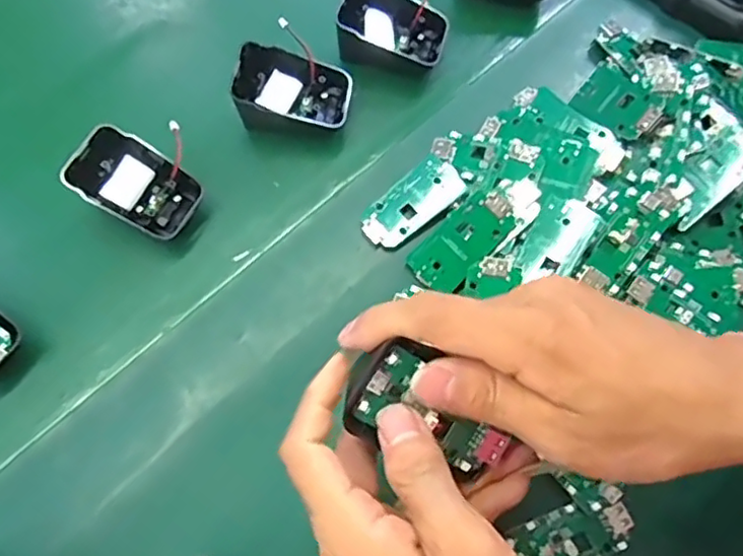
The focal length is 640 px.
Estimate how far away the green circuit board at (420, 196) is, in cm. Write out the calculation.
Edges: (367, 238), (455, 169)
Physical size ≈ 6.5 cm
Size in pixels = √((455 - 367)² + (238 - 169)²) = 112 px
Depth = focal length · physical size / size in pixels = 640 · 6.5 / 112 = 37.1 cm
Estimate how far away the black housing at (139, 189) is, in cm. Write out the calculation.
Edges: (79, 147), (189, 220)
Physical size ≈ 7.6 cm
Size in pixels = √((189 - 79)² + (220 - 147)²) = 132 px
Depth = focal length · physical size / size in pixels = 640 · 7.6 / 132 = 36.8 cm
